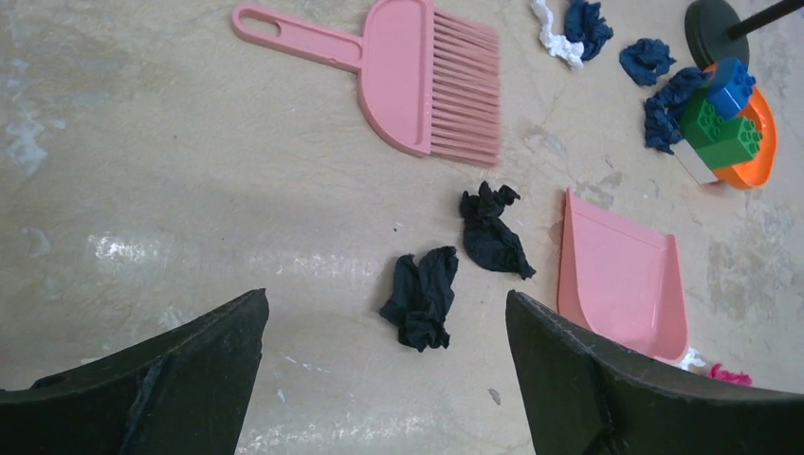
As the camera sees it, are both 'the gripper isn't left of the blue block at x=732, y=82' and 'the blue block at x=732, y=82 isn't right of the gripper' true?
No
To move the pink dustpan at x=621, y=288 away from the middle of the image, do I slide it left or right?
Right
Using the usual image convention with the origin at the top-left corner, which has a smaller row index: the green block at x=735, y=149 or the pink dustpan?
The green block
If a gradient fades the image to black at its bottom edge, which of the blue block at x=732, y=82 or the pink dustpan would be dimmed more?
The pink dustpan
